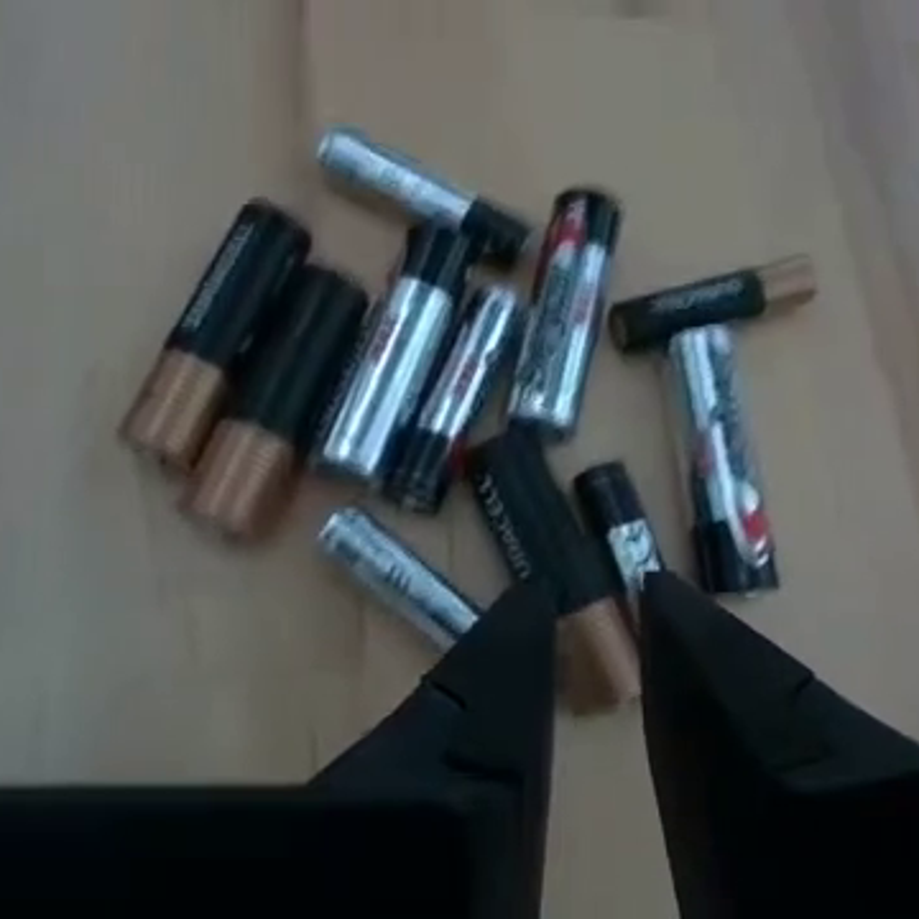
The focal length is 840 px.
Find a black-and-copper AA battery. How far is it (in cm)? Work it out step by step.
Position in the image: (552, 557)
Edges: (497, 438), (622, 703)
Size in the image = sqrt((622 - 497)**2 + (703 - 438)**2) = 293 px
Real size ~ 4.8 cm
Distance = focal length * real size / size in the image = 840 * 4.8 / 293 = 13.8 cm
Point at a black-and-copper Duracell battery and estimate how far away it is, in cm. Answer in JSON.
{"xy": [167, 425], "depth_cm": 13.3}
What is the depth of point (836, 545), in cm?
15.9
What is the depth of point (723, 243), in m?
0.17
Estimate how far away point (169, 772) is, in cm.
12.8
